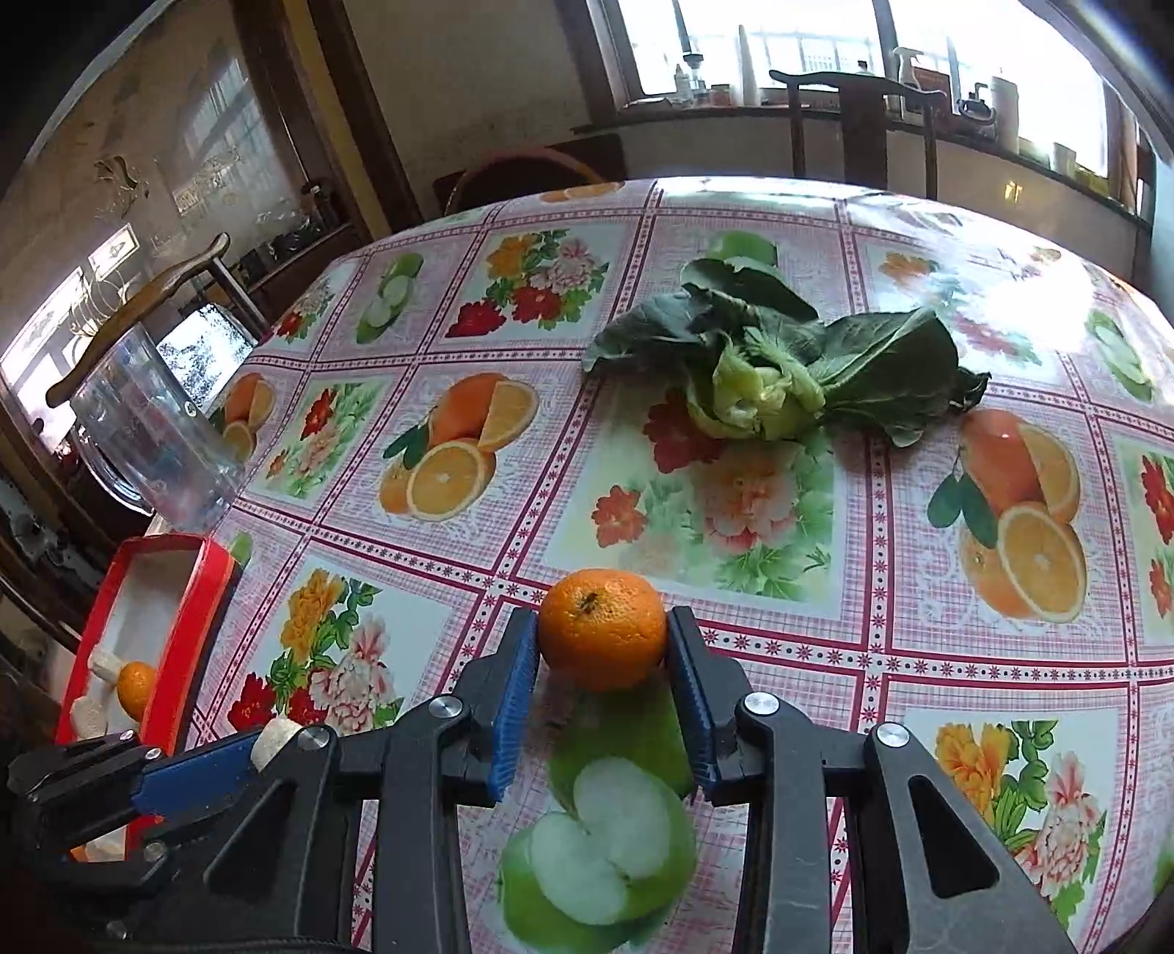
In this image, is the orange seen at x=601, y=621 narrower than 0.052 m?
Yes.
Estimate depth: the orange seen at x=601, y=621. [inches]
About 4.2 in.
